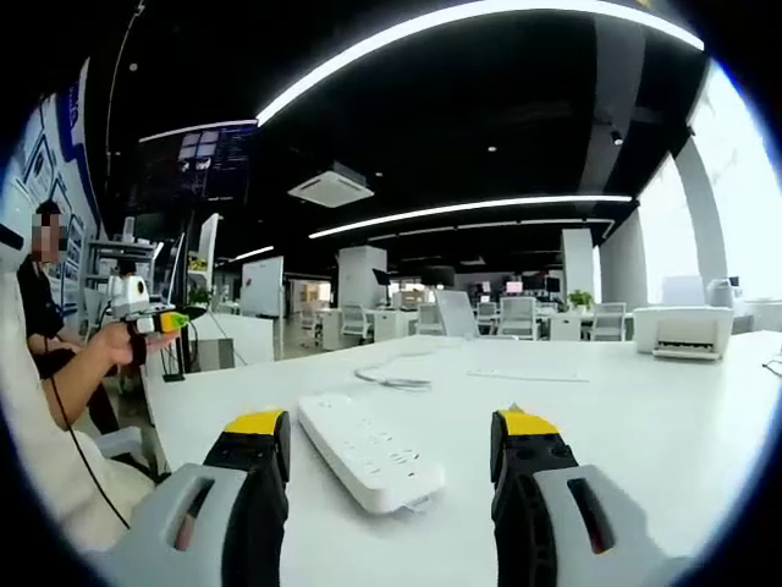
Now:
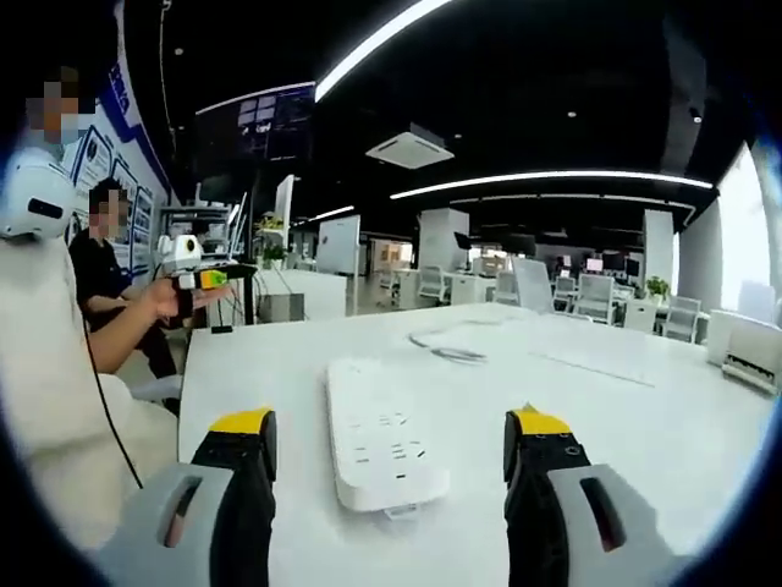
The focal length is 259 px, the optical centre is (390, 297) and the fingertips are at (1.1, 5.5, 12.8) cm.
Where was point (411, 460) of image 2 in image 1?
[412, 462]
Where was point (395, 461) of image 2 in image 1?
[400, 465]
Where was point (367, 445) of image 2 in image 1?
[371, 459]
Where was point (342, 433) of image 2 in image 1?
[343, 453]
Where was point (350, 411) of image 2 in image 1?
[339, 437]
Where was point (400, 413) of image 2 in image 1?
[384, 433]
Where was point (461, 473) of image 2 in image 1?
[453, 469]
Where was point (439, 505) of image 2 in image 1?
[442, 497]
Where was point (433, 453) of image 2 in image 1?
[427, 455]
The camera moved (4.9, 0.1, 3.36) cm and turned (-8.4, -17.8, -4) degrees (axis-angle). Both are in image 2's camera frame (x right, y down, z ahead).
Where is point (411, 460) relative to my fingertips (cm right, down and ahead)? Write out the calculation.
In image 1: (412, 462)
Lens distortion: large, but it has little effect on this depth
Corrected for the turn = (412, 462) rotated by (8.4, 17.8, 4) degrees = (482, 426)
Disparity in x = 482 − 411 = 71 px
Pixels from centre = 482 − 390 = 92 px
Depth = (focal length × move right − pixels from centre × move ahead) ÷ disparity = (259 × 4.9 − 92 × 3.36) ÷ 71 = (1269.1 − 309.12) ÷ 71 = 959.98 ÷ 71 = 13.5 cm
Right of the camera ≈ 1.3 cm
Down from the camera ≈ 9.9 cm
From the fingertips = (right, down, depth) − fingertips = (1.3, 9.9, 13.5) − (1.1, 5.5, 12.8) = (0.2, 4.4, 0.7) cm
Would closing now pinch that exact spot? no
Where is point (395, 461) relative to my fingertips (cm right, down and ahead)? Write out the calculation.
In image 1: (400, 465)
Lens distortion: large, but it has little effect on this depth
Corrected for the turn = (400, 465) rotated by (8.4, 17.8, 4) degrees = (470, 425)
Disparity in x = 470 − 395 = 75 px
Pixels from centre = 470 − 390 = 80 px
Depth = (focal length × move right − pixels from centre × move ahead) ÷ disparity = (259 × 4.9 − 80 × 3.36) ÷ 75 = (1269.1 − 268.8) ÷ 75 = 1000.3 ÷ 75 = 13.3 cm
Right of the camera ≈ 0.3 cm
Down from the camera ≈ 9.9 cm
From the fingertips = (right, down, depth) − fingertips = (0.3, 9.9, 13.3) − (1.1, 5.5, 12.8) = (-0.8, 4.4, 0.5) cm
Would closing now pinch that exact spot? no
